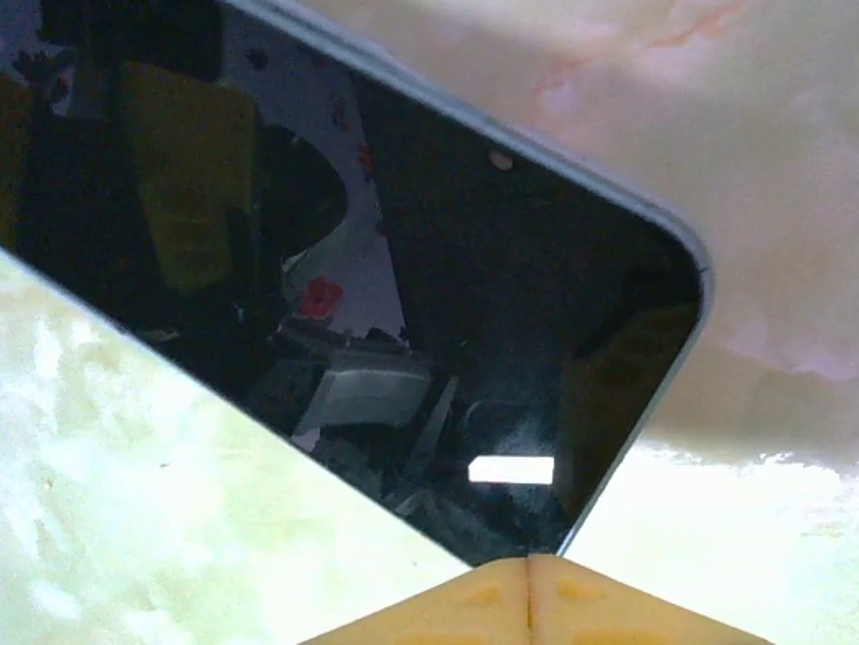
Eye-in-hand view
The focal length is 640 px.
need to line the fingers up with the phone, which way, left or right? left
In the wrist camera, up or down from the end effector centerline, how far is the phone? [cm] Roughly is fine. up by 4 centimetres
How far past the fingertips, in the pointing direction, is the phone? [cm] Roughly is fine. 3 centimetres
